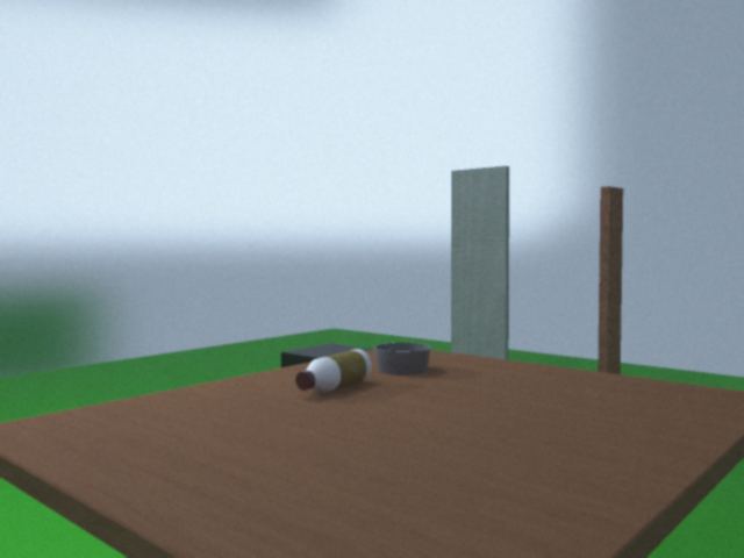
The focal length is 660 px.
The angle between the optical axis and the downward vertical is 87°.
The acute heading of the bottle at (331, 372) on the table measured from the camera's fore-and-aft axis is 33°.
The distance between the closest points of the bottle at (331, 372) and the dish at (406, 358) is 6.3 cm.
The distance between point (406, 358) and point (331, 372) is 18.9 cm.
